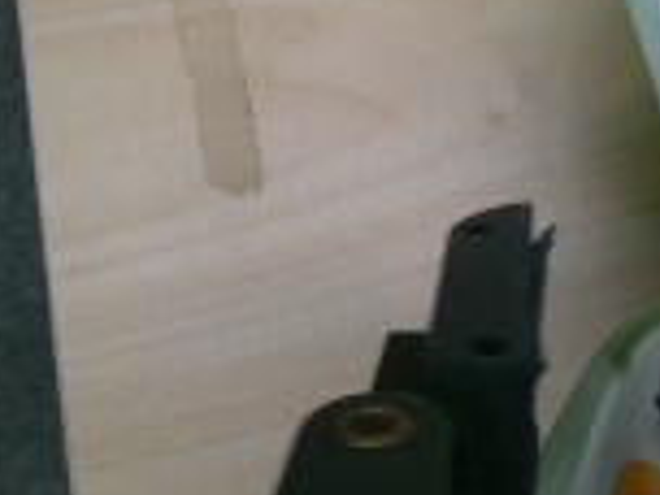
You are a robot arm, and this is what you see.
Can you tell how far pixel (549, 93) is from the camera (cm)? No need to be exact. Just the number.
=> 16
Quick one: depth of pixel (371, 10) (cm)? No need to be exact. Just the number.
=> 17
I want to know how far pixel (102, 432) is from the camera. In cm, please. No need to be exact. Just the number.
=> 15
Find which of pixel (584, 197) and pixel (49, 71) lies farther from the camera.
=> pixel (49, 71)
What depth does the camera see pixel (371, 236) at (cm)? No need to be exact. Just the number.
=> 16
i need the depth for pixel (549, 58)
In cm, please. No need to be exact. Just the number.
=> 16
